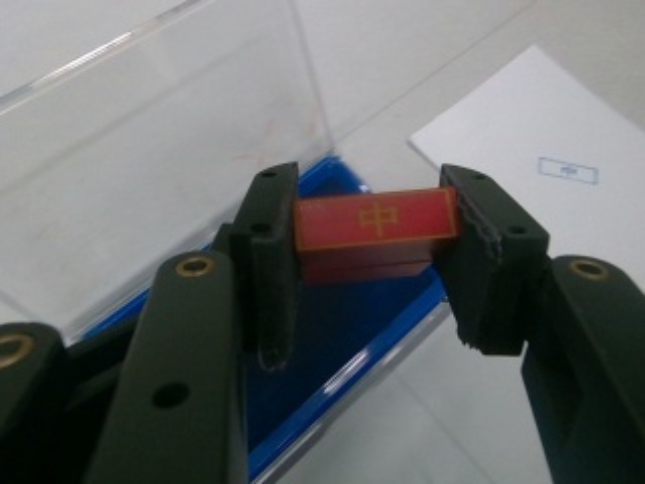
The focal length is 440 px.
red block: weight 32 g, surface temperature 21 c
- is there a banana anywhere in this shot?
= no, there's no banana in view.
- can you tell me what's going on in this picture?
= a dark gripper is holding a small red block with a gold symbol on it above a blue and clear container, with a white sheet of paper off to the right.
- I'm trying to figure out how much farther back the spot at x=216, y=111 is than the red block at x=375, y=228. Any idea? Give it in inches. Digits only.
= 5.3
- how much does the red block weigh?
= the red block weighs 32 g.
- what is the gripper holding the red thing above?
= it's holding it above a blue container with clear plastic sides.
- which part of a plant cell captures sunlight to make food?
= the chloroplast
